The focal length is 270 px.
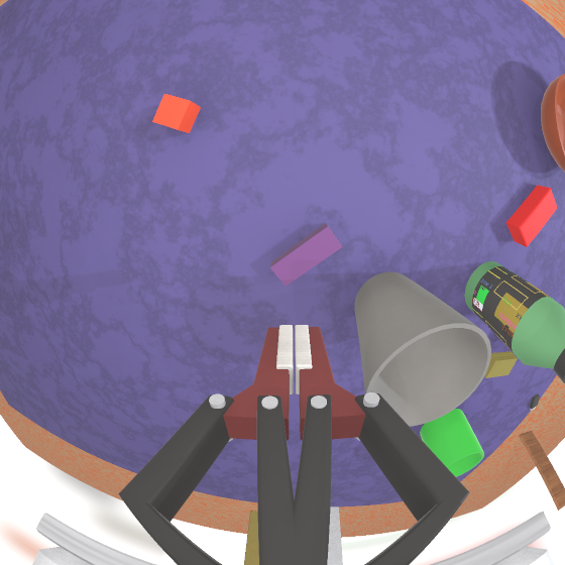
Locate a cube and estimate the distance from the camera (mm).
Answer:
[177,113], 157 mm

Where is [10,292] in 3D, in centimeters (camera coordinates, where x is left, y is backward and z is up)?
(42.2, -25.9, -1.5)

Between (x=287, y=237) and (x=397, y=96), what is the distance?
0.503 ft

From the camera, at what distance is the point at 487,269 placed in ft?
0.676

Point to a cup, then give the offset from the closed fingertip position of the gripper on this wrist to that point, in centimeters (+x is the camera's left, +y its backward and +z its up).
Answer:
(426, 362), offset (-11.5, -8.1, -4.3)

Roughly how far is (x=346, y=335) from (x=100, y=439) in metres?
0.535

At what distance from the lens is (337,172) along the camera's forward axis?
194mm

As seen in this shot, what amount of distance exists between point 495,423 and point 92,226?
0.677 meters

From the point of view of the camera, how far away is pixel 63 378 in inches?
12.65

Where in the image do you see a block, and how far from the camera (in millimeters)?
[306,254], 208 millimeters

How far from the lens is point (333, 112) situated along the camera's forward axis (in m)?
0.175

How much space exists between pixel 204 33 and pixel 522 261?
38.7 centimetres

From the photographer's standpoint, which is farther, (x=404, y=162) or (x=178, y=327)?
(x=178, y=327)

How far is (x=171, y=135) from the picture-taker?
185 millimetres

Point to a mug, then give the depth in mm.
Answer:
(453, 442), 257 mm

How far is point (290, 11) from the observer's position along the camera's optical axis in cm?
13.7

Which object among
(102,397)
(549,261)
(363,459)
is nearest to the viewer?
(549,261)

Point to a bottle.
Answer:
[519, 316]

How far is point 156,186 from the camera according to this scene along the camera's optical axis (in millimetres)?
202

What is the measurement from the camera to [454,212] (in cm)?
20.0

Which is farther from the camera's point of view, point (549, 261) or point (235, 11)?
point (549, 261)

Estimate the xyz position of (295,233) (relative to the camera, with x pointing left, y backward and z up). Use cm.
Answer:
(-1.0, -21.6, 4.0)

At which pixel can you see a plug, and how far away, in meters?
(534, 402), 0.302 meters
